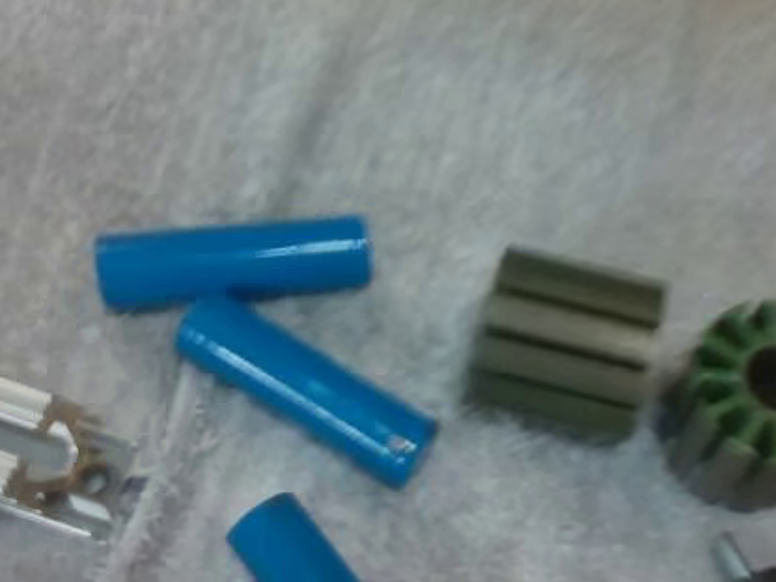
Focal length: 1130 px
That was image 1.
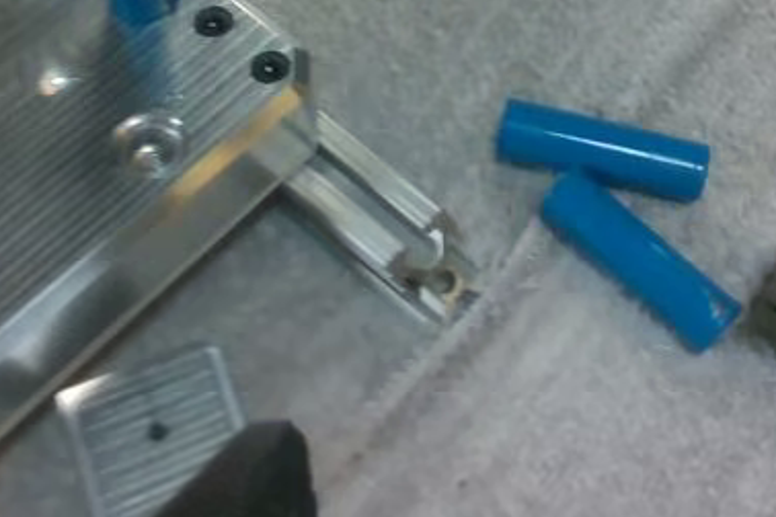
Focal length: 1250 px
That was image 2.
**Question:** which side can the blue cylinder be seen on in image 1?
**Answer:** left

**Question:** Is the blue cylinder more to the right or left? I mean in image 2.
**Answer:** right

